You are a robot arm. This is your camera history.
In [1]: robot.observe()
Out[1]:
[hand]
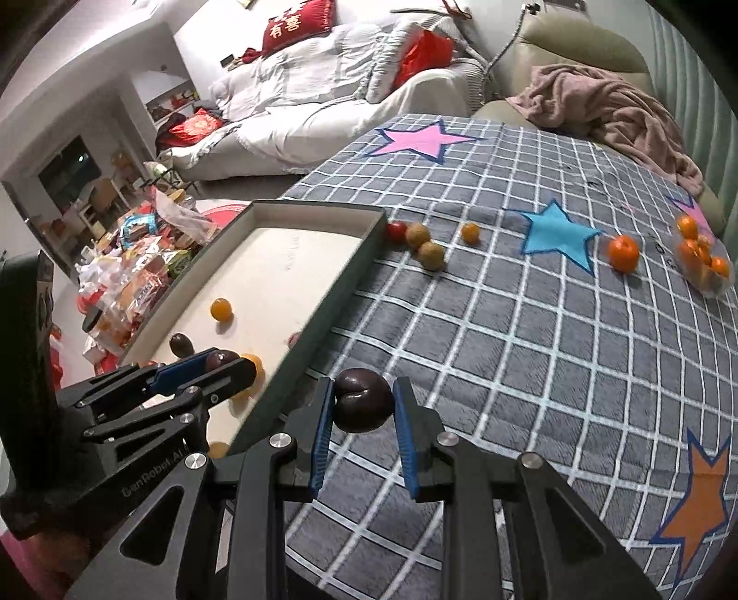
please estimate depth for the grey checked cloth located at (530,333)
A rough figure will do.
about 199 mm
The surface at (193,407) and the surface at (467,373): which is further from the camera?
the surface at (467,373)
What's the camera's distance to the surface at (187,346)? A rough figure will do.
about 253 mm
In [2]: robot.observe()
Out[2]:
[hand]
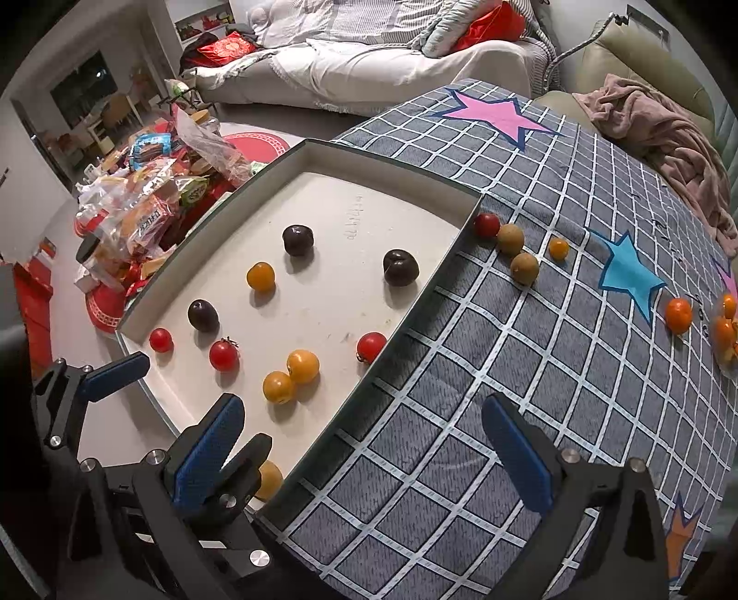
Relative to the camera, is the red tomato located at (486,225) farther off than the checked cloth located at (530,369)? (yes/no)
yes
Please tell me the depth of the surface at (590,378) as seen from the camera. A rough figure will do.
about 168 mm
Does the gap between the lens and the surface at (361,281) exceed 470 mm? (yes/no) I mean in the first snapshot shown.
no
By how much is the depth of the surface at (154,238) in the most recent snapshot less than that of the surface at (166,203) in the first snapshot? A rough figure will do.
122 mm
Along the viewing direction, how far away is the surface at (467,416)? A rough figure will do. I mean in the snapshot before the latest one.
about 177 mm
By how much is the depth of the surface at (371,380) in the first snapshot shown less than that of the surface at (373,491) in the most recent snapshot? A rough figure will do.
44 mm
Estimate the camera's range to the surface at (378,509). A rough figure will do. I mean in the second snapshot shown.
about 151 mm
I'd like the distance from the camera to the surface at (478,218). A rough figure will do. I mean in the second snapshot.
about 227 mm
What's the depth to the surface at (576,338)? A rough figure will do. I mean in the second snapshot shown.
about 184 mm
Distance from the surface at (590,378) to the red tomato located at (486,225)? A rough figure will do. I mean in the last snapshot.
about 158 mm
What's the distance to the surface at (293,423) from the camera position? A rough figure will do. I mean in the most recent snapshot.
about 181 mm
